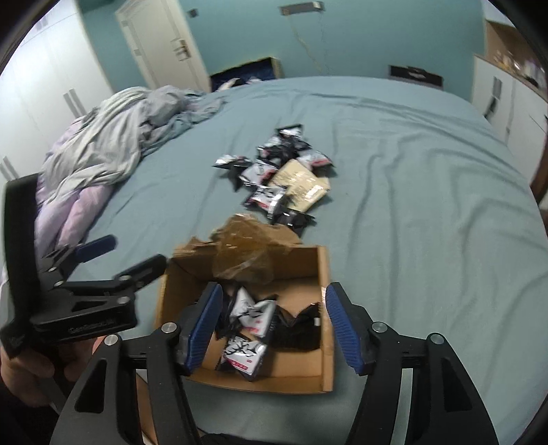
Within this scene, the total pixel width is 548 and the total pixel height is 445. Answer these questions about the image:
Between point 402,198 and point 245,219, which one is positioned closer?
point 245,219

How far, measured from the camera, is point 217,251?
0.20 meters

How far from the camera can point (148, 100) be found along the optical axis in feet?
2.18

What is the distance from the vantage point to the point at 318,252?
196mm

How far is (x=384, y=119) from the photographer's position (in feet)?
1.41

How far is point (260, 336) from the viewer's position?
18.1 centimetres

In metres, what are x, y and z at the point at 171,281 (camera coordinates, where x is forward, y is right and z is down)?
(0.215, -0.116, 0.066)

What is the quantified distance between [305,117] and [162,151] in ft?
1.52

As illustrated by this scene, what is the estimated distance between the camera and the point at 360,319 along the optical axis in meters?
0.08

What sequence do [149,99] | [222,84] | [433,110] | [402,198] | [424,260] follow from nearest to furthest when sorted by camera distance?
[424,260]
[402,198]
[433,110]
[149,99]
[222,84]

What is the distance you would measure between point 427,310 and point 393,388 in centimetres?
20.5

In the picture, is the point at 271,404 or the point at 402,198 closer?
the point at 271,404

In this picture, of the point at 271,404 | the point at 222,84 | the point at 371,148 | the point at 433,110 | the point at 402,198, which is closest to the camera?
the point at 271,404

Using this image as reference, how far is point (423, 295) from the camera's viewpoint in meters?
0.20

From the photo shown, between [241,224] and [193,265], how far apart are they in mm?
81

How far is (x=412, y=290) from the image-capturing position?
20.4cm

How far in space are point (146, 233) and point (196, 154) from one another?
25.1 centimetres

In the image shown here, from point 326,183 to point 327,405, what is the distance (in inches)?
12.02

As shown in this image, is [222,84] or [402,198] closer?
[402,198]

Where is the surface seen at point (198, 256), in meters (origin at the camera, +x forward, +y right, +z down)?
(0.210, -0.078, 0.035)

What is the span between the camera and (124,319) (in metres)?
0.10

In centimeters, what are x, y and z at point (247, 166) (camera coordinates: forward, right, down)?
(37.0, -4.8, -10.1)

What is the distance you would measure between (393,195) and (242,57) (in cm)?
190.3
